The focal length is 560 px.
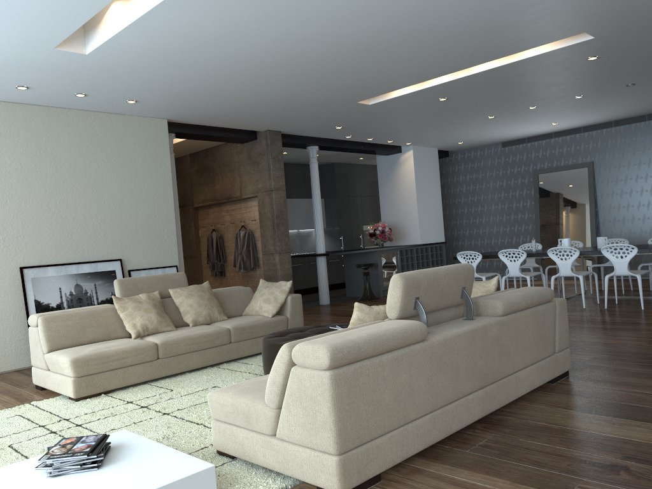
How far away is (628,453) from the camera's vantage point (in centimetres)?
278

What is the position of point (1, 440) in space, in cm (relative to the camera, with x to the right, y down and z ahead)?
(-213, 129, 370)

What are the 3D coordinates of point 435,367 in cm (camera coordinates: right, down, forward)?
(58, 66, 300)

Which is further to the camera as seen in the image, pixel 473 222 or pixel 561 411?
pixel 473 222

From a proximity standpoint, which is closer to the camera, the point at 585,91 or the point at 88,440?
the point at 88,440

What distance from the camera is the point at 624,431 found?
10.0 feet

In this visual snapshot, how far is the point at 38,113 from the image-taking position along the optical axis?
6.56 metres

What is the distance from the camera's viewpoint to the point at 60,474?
8.47 ft

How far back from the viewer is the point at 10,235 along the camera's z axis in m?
6.28

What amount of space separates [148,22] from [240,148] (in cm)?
504

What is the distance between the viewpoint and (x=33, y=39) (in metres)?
4.64

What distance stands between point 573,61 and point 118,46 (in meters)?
4.93

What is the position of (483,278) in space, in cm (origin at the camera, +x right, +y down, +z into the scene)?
(238, 51, 853)

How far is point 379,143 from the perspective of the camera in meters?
11.2

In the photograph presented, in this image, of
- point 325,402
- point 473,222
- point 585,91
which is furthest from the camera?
point 473,222

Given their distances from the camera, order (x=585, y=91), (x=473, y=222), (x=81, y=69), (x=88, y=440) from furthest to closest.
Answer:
(x=473, y=222), (x=585, y=91), (x=81, y=69), (x=88, y=440)

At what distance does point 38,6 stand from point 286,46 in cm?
208

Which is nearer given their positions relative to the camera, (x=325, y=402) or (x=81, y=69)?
(x=325, y=402)

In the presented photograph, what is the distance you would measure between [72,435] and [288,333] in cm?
194

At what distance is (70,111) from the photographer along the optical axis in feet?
22.4

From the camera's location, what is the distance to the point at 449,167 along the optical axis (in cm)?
1324

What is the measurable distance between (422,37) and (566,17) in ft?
4.23

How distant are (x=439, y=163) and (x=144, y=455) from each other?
38.2 ft
